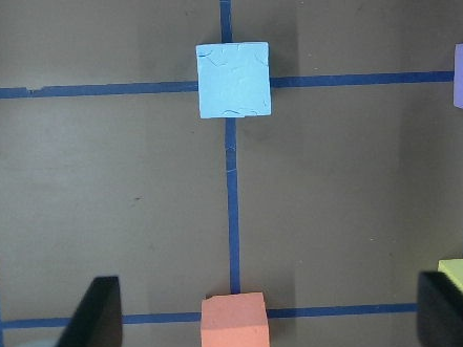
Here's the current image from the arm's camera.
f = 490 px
How far in front of the end effector tip, along its axis, is the block at column 233, row 69? -> 247 millimetres
How far left or right should I steer the arm to line up with the block at column 233, row 69? -> Left: 10 millimetres
